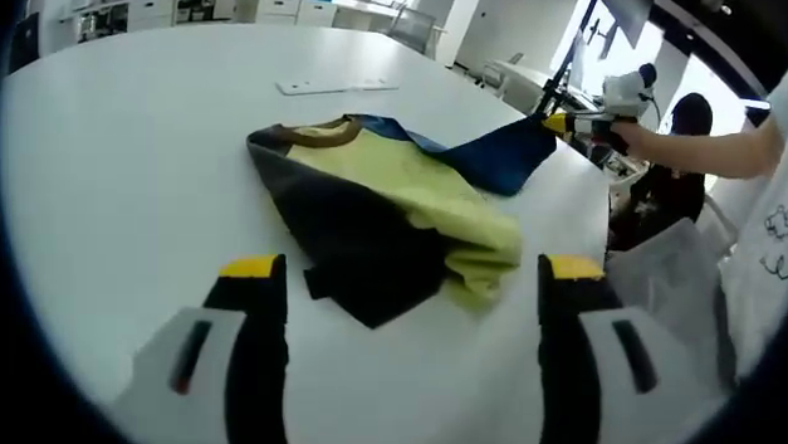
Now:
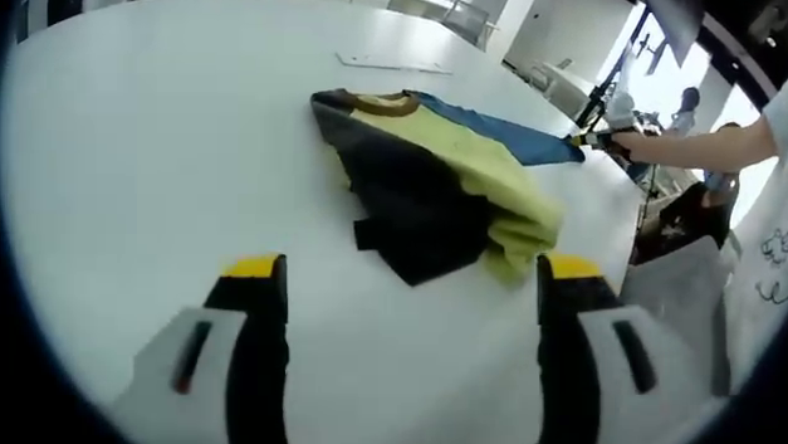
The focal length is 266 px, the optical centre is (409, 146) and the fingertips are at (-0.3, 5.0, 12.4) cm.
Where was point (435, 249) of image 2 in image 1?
[392, 287]
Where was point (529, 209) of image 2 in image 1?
[482, 235]
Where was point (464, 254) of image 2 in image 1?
[422, 289]
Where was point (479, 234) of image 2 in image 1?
[436, 264]
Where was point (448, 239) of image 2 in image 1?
[403, 275]
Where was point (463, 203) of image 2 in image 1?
[414, 236]
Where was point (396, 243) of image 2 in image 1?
[350, 286]
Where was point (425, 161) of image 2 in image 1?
[367, 198]
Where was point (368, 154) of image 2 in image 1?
[307, 196]
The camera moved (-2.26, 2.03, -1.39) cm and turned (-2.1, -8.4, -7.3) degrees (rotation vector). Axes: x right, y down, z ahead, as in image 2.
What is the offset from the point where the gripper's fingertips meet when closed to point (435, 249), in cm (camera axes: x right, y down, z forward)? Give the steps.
Same point in image 1: (392, 287)
Lens distortion: too large to triangulate
Depth ≈ 22.4 cm
Right of the camera ≈ 2.3 cm
Down from the camera ≈ 9.2 cm
From the fingertips = (right, down, depth) - fingertips = (2.3, 9.2, 22.4) - (-0.3, 5.0, 12.4) = (2.6, 4.2, 10.0) cm
Between the fingers? no
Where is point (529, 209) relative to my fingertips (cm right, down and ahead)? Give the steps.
Same point in image 1: (482, 235)
Lens distortion: small
With the camera's turn undone = (482, 235) rotated by (2.1, 8.4, 7.3) degrees = (513, 240)
Parallax in y = 240 - 209 = 31 px
Pixels from centre = 240 - 146 = 94 px
Depth = (focal length × move down - pixels from centre × move ahead) / parallax = (266 × 2.03 - 94 × (-1.39)) / 31 = (539.98 - (-130.66)) / 31 = 670.64 / 31 = 21.6 cm
Right of the camera ≈ 10.7 cm
Down from the camera ≈ 5.6 cm
From the fingertips = (right, down, depth) - fingertips = (10.7, 5.6, 21.6) - (-0.3, 5.0, 12.4) = (11.0, 0.6, 9.2) cm
Between the fingers? no
